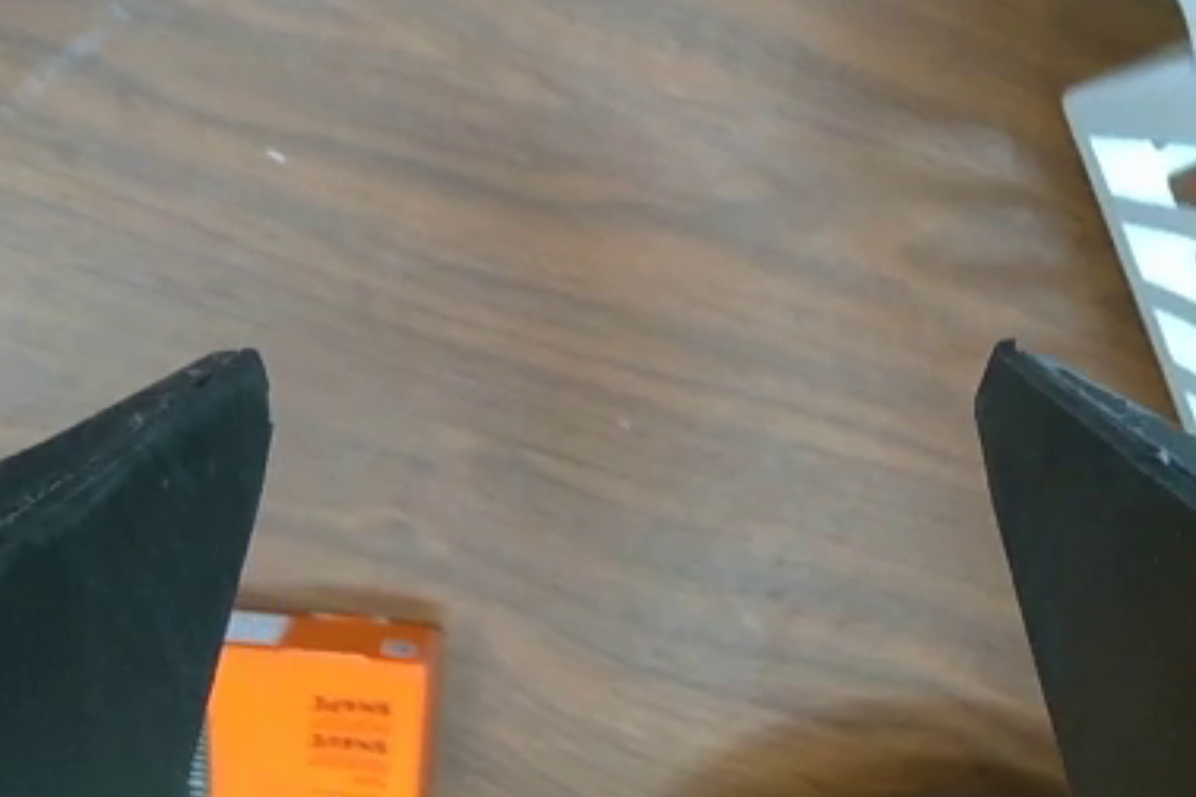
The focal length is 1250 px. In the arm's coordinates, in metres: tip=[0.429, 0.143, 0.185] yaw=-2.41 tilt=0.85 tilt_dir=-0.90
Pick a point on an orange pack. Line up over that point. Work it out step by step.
Orange pack: at (324, 706)
Going straight down, the gripper lands at: (585, 272)
Offset right in the image ≈ -0.064 m
Offset up in the image ≈ -0.105 m
Image right, in the arm's axes = (cos(yaw), sin(yaw)) = (cos(-2.41), sin(-2.41)) = (-0.744, -0.668)
Image up, in the arm's axes = (-sin(yaw), cos(yaw)) = (0.668, -0.744)
Move = offset right * image right + offset up * image up = -0.064 * (-0.744, -0.668) + (-0.105) * (0.668, -0.744) = (-0.023, 0.121) m
Goal = tip + move = (0.429, 0.143) + (-0.023, 0.121) = (0.406, 0.264) m
Distance to move = sqrt((-0.023)^2 + 0.121^2) = 0.123 m
Already lined up (within 0.02 m)? 0.123 >= 0.02, so no
